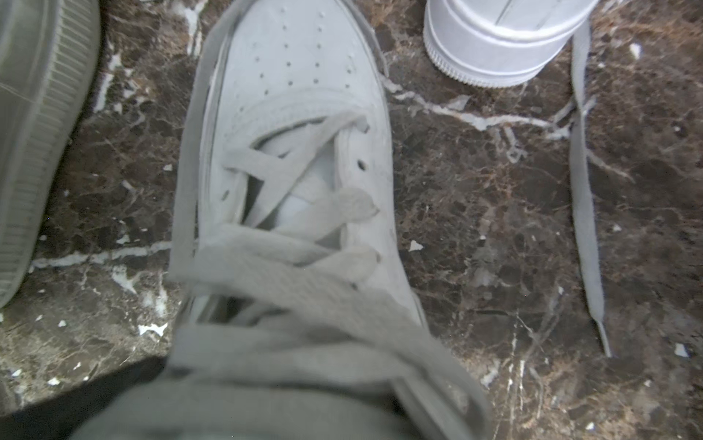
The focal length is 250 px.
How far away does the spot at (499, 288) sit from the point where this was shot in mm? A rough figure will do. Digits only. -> 141
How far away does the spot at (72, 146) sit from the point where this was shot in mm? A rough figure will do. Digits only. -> 163
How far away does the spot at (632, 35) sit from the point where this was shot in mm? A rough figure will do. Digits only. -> 142
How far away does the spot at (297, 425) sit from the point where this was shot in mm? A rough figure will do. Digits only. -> 43
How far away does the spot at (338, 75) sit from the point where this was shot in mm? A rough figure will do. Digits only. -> 91
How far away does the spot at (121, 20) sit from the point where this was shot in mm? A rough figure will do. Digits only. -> 165
